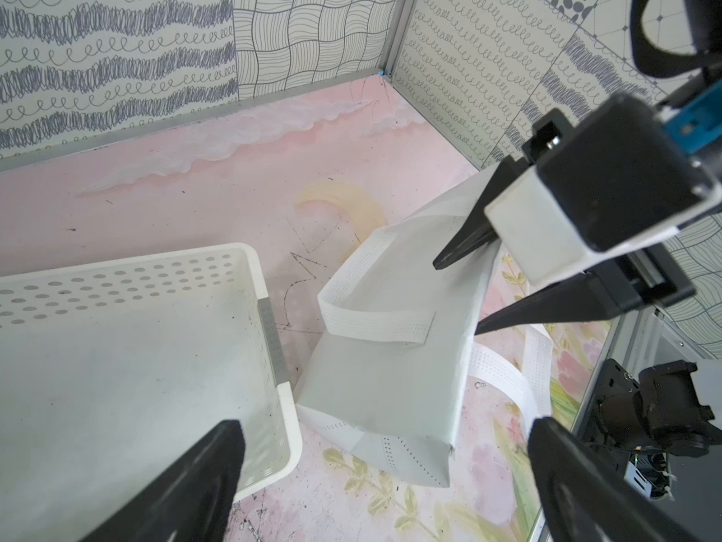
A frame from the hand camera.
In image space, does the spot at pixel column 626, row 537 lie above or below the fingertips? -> below
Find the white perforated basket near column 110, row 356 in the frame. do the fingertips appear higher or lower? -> lower
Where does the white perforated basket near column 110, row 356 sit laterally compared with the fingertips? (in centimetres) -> left by 27.8 cm
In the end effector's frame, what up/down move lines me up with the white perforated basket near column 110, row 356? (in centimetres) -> down by 12.9 cm
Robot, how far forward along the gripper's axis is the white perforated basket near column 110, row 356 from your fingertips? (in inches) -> 6.8 in
